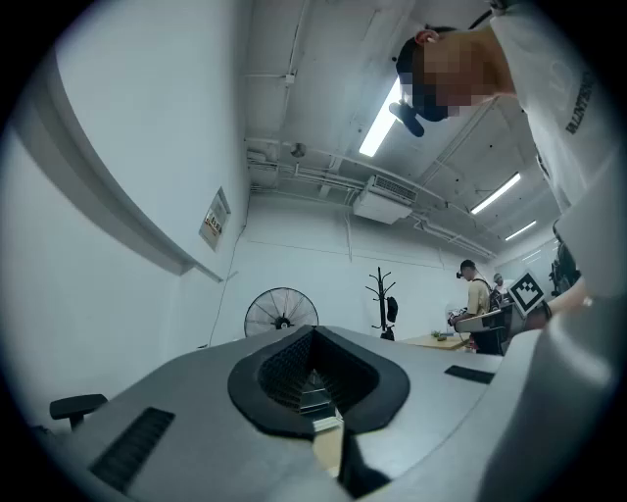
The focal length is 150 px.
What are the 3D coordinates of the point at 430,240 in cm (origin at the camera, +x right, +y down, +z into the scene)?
(281.2, -20.7, 305.0)

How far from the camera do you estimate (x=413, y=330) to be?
2.037 metres

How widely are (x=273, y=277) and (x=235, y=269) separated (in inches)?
21.34

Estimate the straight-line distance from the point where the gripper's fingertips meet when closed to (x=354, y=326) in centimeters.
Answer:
215.2

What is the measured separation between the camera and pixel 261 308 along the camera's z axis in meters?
1.433

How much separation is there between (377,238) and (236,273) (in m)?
2.444

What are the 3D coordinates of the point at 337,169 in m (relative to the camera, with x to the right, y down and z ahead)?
(0.355, -1.252, 2.126)

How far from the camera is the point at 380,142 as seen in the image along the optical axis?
4.556 feet

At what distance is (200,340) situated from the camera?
1.172 m

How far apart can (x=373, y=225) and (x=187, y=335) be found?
3186 millimetres

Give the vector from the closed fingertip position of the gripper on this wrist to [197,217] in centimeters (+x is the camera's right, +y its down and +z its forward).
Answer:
(-97.3, -31.8, 90.5)

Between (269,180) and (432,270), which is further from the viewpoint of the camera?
(432,270)

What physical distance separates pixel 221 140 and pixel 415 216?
330.4cm

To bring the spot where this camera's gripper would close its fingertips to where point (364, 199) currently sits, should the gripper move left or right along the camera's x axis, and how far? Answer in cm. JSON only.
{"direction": "right", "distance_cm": 80.5}

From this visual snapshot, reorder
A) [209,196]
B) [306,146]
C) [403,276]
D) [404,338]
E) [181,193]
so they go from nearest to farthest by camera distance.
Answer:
[181,193], [209,196], [306,146], [404,338], [403,276]

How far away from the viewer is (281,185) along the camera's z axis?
2445mm

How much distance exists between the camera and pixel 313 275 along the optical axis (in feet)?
6.936

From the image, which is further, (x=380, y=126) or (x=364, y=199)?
(x=364, y=199)

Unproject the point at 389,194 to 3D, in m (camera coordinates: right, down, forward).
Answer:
(1.197, -0.877, 2.143)

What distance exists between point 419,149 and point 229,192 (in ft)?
9.382

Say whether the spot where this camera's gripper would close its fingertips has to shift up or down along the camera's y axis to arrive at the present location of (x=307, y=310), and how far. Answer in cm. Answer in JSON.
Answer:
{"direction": "down", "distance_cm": 60.8}

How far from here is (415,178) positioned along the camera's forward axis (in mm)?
2344

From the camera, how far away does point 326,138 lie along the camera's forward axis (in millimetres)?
1745

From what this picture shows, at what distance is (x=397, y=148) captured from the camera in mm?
1874

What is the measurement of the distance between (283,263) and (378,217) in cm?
189.8

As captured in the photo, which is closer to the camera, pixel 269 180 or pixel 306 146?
pixel 306 146

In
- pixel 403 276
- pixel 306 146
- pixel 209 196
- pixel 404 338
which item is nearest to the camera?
pixel 209 196
